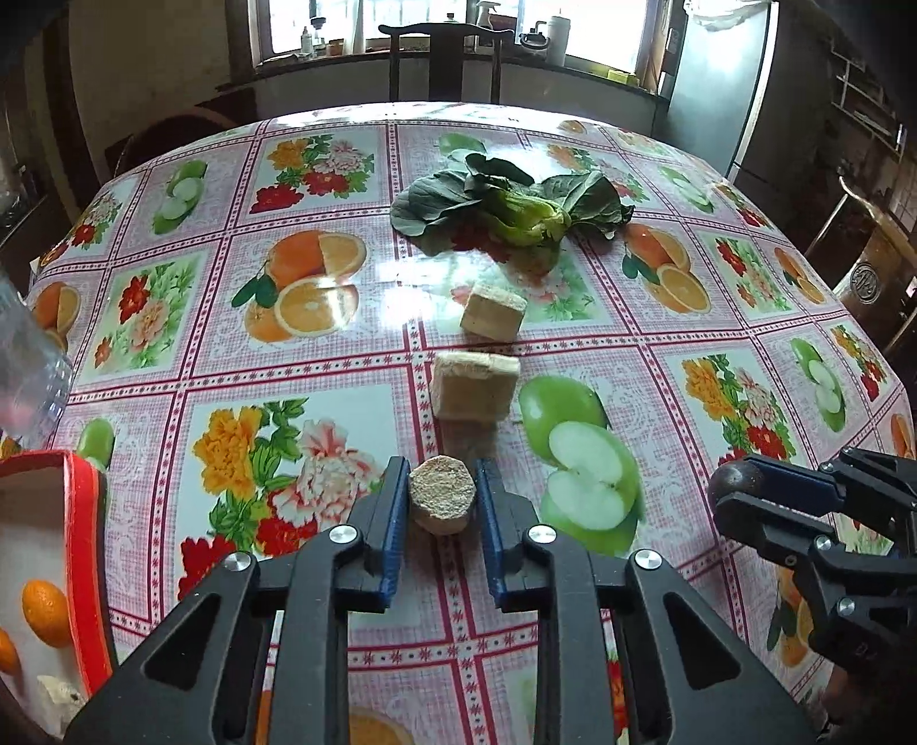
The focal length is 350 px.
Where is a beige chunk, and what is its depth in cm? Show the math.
Pixel: (473, 386)
Edges: (431, 384), (514, 389)
Size in the image = √((514 − 431)² + (389 − 384)²) = 83 px
Actual size ≈ 3.1 cm
Distance from the camera = focal length × actual size / size in the image = 350 × 3.1 / 83 = 13.1 cm
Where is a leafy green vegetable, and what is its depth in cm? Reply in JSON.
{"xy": [523, 213], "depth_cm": 19.2}
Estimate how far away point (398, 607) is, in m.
0.101
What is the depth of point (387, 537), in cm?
8.1
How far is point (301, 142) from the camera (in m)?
0.240
